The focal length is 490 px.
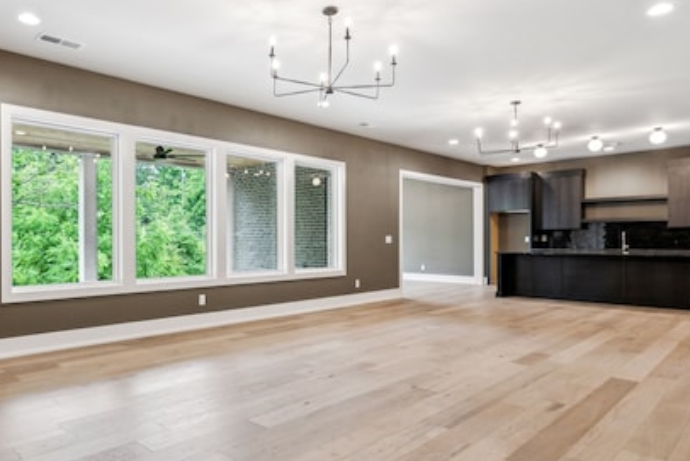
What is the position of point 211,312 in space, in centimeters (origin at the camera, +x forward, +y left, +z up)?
(581, 166, -101)

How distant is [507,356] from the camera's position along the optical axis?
4583 mm

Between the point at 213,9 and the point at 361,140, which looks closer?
the point at 213,9

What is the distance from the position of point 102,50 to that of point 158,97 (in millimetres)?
1129

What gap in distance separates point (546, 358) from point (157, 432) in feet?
11.2

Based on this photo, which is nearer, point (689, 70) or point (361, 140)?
point (689, 70)

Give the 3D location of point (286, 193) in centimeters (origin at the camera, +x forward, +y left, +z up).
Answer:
(702, 88, 53)

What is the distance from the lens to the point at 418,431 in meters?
2.75

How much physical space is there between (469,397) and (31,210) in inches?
167

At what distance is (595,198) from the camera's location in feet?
35.1

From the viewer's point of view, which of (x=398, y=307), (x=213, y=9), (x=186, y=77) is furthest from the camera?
(x=398, y=307)

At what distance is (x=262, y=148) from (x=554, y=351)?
13.8 ft

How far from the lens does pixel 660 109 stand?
719 centimetres

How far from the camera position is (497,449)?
101 inches

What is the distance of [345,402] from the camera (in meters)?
3.19

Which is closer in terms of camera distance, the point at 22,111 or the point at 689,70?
the point at 22,111

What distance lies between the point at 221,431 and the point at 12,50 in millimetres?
3997

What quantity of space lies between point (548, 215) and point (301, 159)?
6.21 m

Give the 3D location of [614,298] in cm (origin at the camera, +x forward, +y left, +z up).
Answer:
(830, -412, -108)

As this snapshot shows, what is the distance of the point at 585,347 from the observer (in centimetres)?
505

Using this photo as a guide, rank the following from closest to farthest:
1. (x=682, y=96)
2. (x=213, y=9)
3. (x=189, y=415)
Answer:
(x=189, y=415), (x=213, y=9), (x=682, y=96)

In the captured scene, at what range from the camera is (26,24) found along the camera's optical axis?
3717 mm

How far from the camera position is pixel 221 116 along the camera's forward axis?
20.1 ft
